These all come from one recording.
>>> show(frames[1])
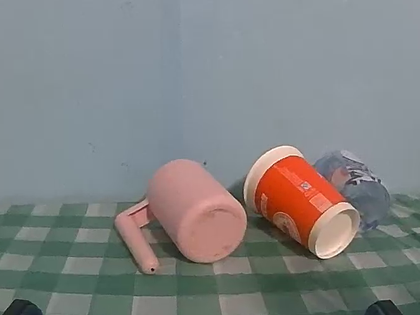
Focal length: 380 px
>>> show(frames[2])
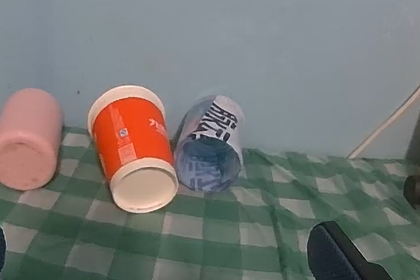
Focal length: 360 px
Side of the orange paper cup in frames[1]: right.
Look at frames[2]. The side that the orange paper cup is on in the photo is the left.
